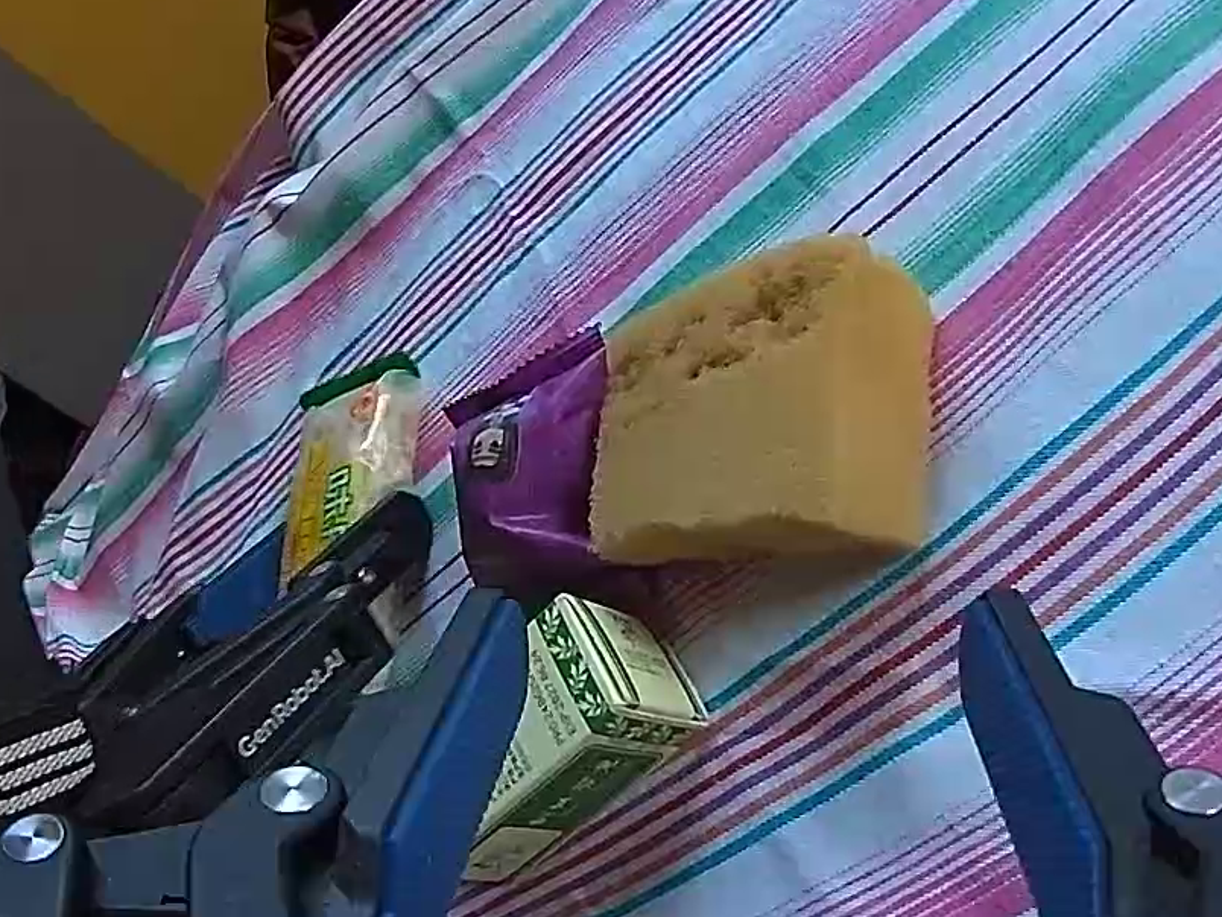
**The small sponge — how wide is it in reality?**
About 71 millimetres.

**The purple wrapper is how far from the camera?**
About 204 millimetres.

